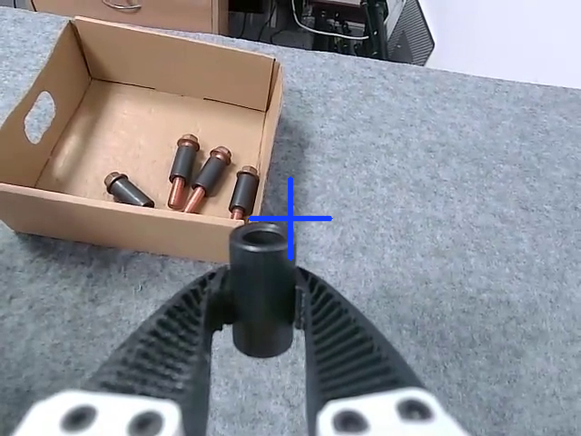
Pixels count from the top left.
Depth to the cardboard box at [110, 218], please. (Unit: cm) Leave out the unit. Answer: 29.0
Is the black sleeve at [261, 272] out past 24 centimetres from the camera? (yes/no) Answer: no
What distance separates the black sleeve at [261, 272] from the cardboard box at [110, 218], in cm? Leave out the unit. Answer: 20.6
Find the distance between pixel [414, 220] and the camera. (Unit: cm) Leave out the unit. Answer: 37.1
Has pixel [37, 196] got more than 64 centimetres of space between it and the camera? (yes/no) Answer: no
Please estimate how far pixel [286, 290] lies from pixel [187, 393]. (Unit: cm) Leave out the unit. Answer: 4.8
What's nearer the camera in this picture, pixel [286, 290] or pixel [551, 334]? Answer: pixel [286, 290]
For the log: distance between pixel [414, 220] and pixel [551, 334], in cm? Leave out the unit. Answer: 13.8
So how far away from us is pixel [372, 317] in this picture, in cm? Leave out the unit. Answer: 32.3
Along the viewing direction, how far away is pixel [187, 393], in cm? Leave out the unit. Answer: 8.3
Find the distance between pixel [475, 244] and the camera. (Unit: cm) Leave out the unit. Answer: 36.4
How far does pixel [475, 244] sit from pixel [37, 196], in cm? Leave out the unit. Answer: 34.6
